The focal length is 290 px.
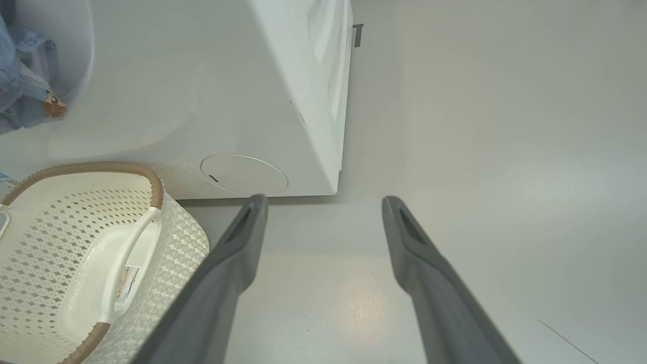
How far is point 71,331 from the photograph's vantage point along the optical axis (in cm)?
40.0

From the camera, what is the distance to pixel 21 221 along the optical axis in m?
0.395

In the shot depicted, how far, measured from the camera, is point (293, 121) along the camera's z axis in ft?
0.934

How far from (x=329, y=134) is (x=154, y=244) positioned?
0.239m

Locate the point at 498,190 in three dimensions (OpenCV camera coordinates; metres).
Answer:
(0.229, 0.011, 0.390)

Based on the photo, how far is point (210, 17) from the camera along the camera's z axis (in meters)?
0.204

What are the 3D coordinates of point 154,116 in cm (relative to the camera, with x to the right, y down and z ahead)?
(-17.1, -6.6, 29.0)

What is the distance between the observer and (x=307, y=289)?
0.368m

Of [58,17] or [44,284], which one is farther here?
[44,284]

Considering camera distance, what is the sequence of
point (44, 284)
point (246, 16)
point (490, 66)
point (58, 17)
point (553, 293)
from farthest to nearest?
point (490, 66), point (44, 284), point (553, 293), point (58, 17), point (246, 16)

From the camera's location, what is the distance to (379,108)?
528mm

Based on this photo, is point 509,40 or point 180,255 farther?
point 509,40

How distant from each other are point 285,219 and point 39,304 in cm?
39.6

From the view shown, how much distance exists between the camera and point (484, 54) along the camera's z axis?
0.547m

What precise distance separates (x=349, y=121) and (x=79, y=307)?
53.8cm

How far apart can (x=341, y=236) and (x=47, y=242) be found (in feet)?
1.504

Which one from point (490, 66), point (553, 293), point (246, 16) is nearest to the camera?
point (246, 16)

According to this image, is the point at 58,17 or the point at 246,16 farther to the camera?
the point at 58,17

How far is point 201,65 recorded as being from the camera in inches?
9.32

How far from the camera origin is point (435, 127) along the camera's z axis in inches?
18.71

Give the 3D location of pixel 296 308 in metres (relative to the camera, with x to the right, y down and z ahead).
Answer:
(-0.035, 0.159, 0.357)

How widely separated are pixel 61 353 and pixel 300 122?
0.396 meters

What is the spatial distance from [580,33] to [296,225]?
1.945 feet
